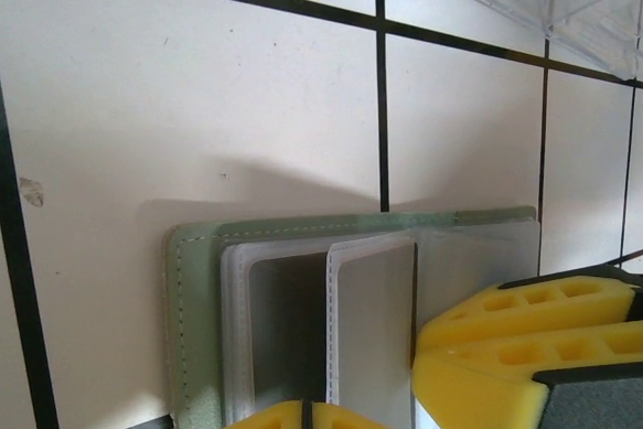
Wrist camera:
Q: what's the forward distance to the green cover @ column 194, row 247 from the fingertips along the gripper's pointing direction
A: About 25 millimetres.
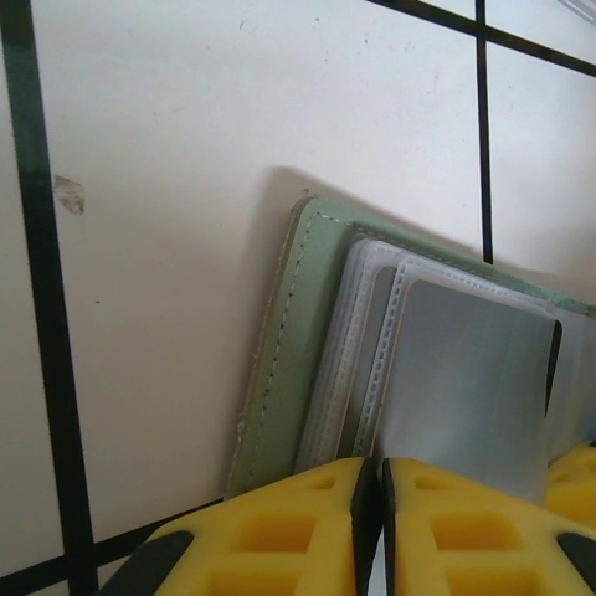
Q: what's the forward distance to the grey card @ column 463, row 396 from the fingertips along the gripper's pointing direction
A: About 17 millimetres.
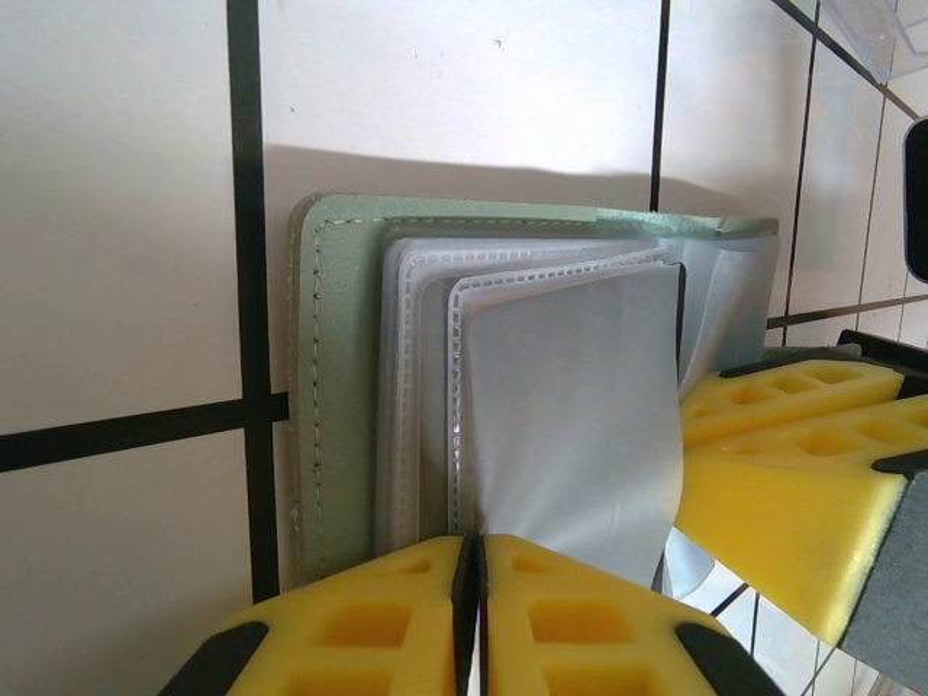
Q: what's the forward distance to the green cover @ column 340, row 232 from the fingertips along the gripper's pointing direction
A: About 8 millimetres.
